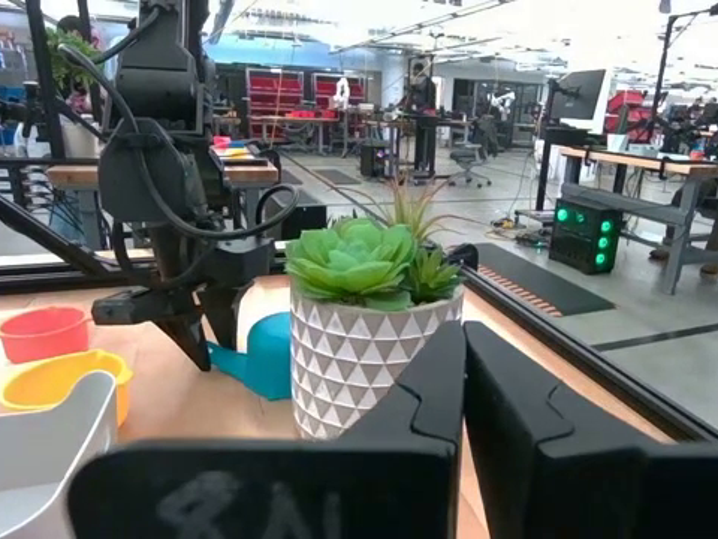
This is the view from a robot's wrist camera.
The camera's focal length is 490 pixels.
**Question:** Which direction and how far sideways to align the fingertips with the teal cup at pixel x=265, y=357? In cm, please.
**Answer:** 14.2 left

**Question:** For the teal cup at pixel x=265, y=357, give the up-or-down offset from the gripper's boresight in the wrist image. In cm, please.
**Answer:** 17.0 down

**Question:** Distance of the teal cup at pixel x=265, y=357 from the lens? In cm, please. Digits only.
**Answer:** 42.9

